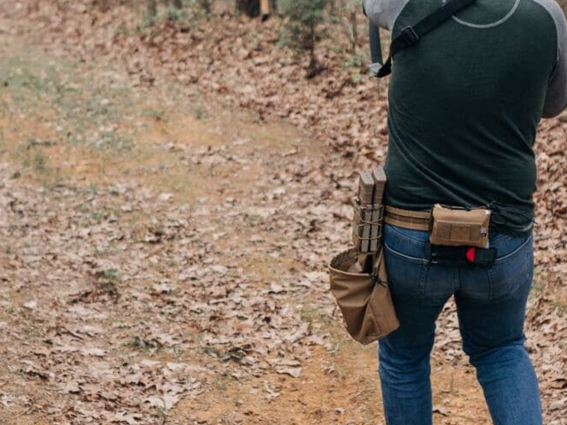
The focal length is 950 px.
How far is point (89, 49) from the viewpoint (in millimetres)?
18906

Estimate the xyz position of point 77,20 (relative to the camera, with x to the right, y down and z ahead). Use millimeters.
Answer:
(-4509, -4236, 21608)

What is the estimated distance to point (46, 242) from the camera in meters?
8.93

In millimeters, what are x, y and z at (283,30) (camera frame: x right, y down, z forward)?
(7, -3044, 15968)

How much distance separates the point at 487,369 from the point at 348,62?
36.5 ft

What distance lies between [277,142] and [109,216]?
3.16 meters

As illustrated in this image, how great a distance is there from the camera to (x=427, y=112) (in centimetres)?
379

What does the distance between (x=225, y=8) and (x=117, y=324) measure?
539 inches

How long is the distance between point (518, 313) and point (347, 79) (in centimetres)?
1054

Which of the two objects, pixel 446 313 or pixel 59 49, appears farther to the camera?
pixel 59 49

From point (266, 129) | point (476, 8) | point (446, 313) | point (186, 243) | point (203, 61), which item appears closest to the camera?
point (476, 8)

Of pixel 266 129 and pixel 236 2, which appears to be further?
pixel 236 2

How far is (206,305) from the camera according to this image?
764 centimetres

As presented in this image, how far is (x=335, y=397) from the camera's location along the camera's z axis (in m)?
6.18

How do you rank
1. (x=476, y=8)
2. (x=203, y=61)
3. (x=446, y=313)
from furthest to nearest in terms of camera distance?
(x=203, y=61) > (x=446, y=313) > (x=476, y=8)

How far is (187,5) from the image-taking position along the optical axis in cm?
1995

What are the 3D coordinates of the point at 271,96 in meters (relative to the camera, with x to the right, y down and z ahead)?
(-0.16, -1.73, 14.35)

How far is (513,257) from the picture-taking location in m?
3.91

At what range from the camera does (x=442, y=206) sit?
150 inches

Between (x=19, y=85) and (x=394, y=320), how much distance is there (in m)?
13.0

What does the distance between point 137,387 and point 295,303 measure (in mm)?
1821

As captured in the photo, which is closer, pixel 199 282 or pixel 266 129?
pixel 199 282

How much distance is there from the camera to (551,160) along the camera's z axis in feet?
32.8
